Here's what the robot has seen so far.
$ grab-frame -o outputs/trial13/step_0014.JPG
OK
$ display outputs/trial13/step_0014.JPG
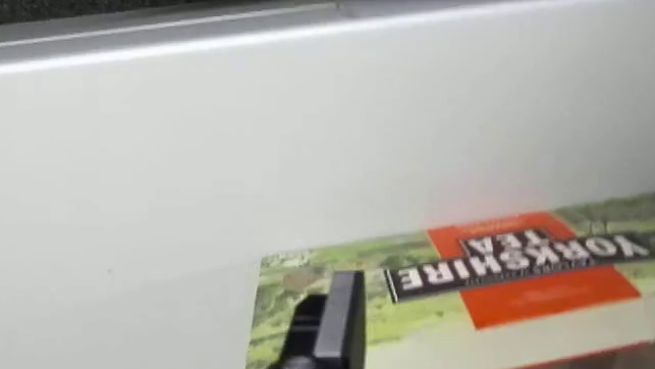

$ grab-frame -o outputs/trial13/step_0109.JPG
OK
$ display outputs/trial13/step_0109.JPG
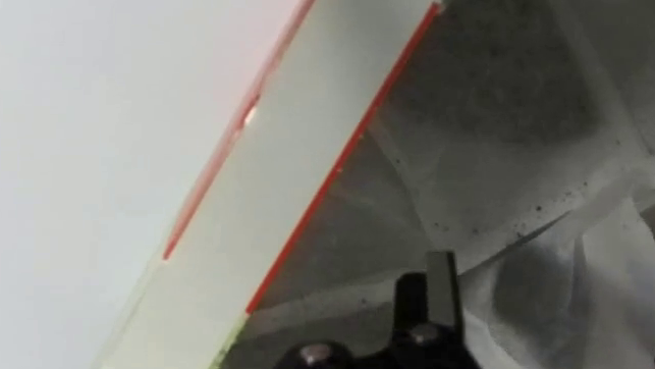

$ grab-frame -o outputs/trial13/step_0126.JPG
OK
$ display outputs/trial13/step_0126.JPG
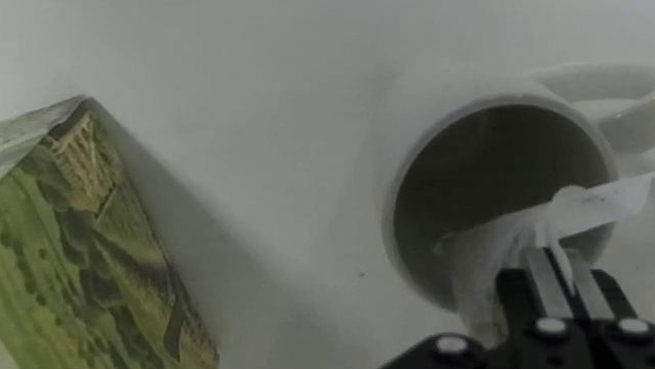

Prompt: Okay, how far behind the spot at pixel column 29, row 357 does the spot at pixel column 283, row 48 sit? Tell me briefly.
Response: By about 0.103 m.

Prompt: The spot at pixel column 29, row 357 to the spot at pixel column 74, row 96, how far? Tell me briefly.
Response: Estimated: 0.133 m.

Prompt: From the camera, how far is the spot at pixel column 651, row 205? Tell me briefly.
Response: Roughly 0.332 m.

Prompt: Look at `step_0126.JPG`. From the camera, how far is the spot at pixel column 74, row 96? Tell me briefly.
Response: Estimated at 0.301 m.

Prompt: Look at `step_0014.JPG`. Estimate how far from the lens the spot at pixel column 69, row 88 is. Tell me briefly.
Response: Looks like 0.373 m.

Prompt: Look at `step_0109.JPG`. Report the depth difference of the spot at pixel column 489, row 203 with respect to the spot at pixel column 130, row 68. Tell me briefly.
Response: Something like -0.066 m.

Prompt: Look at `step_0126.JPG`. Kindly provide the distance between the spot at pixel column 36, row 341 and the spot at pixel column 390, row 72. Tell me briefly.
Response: Approximately 0.167 m.

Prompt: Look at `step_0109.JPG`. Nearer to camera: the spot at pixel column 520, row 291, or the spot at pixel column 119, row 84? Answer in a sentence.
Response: The spot at pixel column 520, row 291 is closer to the camera.

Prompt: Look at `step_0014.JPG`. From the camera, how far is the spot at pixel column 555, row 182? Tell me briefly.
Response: 0.389 m.

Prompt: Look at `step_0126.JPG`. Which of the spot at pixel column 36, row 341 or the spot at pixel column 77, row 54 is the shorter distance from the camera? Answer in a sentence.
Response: The nearer one is the spot at pixel column 36, row 341.

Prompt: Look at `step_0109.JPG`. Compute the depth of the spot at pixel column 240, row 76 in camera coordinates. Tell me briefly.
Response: About 0.267 m from the camera.

